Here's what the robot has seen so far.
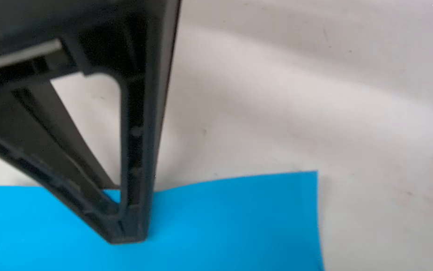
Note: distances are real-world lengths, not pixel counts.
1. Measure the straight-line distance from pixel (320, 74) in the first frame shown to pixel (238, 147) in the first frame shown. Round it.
roughly 6 centimeters
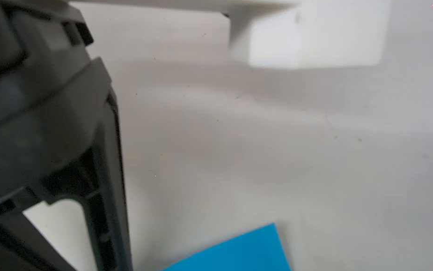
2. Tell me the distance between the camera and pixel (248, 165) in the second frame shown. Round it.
roughly 16 centimeters
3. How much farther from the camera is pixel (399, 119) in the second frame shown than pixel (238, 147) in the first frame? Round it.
3 centimeters
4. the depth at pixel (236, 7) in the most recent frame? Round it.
roughly 8 centimeters
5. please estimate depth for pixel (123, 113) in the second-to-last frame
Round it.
roughly 7 centimeters
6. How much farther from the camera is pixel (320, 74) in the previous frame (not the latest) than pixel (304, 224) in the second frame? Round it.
3 centimeters
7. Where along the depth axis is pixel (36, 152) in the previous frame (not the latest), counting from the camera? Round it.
roughly 8 centimeters
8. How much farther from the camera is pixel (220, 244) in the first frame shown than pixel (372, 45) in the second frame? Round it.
3 centimeters
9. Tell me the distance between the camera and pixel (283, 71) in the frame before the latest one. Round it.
roughly 17 centimeters
